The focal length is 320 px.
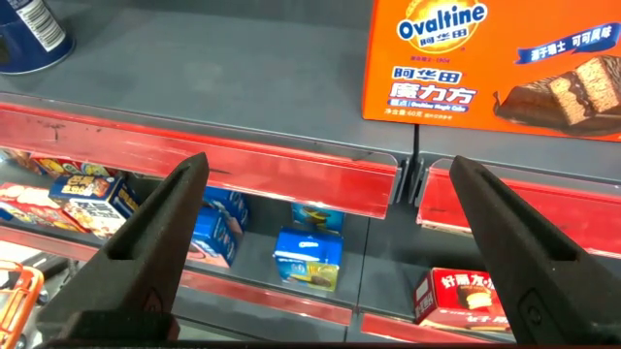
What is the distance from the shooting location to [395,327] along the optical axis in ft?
1.790

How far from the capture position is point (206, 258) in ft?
1.859

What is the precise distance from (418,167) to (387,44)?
0.080 metres

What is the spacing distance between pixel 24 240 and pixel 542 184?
88.5 centimetres

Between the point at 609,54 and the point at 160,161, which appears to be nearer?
the point at 609,54

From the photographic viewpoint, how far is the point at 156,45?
0.966 ft

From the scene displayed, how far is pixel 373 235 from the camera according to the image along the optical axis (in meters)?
0.619

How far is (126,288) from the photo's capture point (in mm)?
67

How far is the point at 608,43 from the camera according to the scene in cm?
15.5

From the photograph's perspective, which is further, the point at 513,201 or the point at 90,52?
the point at 90,52

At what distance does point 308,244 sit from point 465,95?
33.9cm

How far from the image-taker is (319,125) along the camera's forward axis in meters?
0.228

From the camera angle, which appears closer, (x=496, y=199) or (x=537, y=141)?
(x=496, y=199)

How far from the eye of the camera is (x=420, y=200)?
212 mm

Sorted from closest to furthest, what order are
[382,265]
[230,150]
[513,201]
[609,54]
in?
[513,201]
[609,54]
[230,150]
[382,265]

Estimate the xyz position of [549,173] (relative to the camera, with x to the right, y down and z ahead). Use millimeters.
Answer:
(149, 0, 193)

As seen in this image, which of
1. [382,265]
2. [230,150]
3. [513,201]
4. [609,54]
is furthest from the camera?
[382,265]

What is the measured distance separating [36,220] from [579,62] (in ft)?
2.734

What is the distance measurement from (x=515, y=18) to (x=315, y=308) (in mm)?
537

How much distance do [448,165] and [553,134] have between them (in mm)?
75

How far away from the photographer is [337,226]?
0.593 meters

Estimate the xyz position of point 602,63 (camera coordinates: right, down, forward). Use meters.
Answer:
(0.153, -0.057, 0.163)

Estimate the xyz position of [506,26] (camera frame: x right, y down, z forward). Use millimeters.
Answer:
(100, -73, 158)
